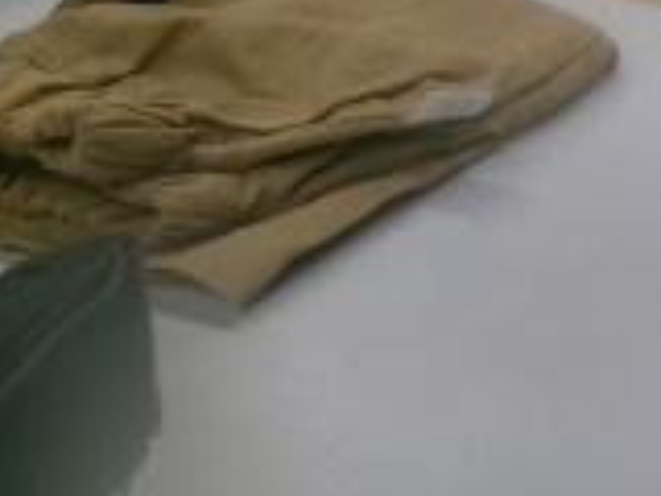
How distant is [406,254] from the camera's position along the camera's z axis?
266 mm

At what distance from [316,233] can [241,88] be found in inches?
2.42

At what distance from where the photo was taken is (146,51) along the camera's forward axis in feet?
1.000

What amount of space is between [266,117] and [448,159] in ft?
0.206

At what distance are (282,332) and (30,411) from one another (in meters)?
0.171

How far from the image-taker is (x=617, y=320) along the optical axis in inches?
9.14

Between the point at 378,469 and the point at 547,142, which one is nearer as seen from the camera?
the point at 378,469

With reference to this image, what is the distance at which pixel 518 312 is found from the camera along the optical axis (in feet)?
0.783

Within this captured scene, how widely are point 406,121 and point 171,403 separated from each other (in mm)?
111

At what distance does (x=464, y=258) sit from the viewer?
261 mm

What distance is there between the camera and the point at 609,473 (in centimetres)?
19.1

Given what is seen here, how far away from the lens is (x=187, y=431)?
217 mm

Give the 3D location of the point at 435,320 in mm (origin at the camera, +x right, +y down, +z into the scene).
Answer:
(29, 19, 240)

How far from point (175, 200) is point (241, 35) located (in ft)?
0.254

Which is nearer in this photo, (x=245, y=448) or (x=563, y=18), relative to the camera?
(x=245, y=448)

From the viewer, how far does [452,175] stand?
0.301 meters

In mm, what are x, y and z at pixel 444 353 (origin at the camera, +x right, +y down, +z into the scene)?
(29, 27, 229)

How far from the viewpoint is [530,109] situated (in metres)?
0.323

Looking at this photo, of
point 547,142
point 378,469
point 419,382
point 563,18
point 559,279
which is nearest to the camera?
point 378,469

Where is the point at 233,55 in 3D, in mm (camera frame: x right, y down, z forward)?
(-30, -63, 303)

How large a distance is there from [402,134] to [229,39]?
6.6cm

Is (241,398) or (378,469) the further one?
(241,398)

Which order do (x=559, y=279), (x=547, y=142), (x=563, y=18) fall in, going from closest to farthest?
(x=559, y=279)
(x=547, y=142)
(x=563, y=18)
